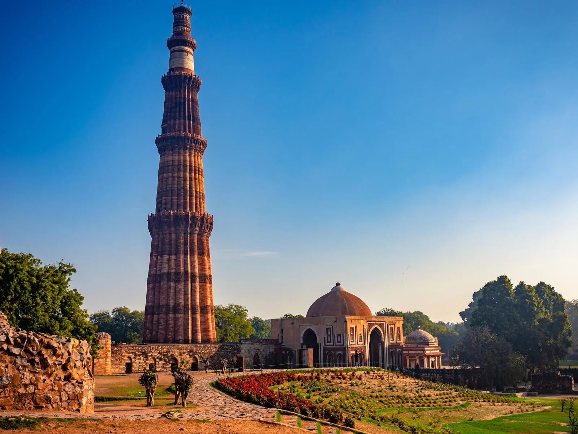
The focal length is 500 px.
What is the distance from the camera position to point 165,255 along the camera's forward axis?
46.7 meters

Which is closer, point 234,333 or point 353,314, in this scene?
point 353,314

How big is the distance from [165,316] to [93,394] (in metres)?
30.9

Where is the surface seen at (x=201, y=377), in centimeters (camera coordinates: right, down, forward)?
(-545, 995, 3097)

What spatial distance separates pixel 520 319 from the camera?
185 feet

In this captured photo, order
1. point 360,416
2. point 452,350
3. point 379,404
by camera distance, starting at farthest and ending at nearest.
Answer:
point 452,350, point 379,404, point 360,416

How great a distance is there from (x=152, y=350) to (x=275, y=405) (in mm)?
23570

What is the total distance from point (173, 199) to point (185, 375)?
103 feet

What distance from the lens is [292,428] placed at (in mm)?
15664

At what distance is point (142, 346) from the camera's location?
131ft

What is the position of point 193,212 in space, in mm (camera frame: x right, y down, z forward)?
(-9273, -437, 48125)

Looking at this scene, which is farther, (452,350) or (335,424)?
(452,350)

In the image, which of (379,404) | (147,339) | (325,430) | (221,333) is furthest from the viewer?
(221,333)

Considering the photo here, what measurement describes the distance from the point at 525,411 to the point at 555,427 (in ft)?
21.1

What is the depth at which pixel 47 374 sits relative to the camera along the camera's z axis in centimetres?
1315

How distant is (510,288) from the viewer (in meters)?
58.8

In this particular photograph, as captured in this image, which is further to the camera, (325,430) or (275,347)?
(275,347)

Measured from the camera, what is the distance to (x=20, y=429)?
11.1 meters

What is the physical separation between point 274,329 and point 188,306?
9.76 metres

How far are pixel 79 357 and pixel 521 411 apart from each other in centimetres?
2962

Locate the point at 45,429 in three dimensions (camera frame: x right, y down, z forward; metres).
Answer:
(-5.55, 4.84, 11.34)

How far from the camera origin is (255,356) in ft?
148

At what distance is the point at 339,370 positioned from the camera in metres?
36.0
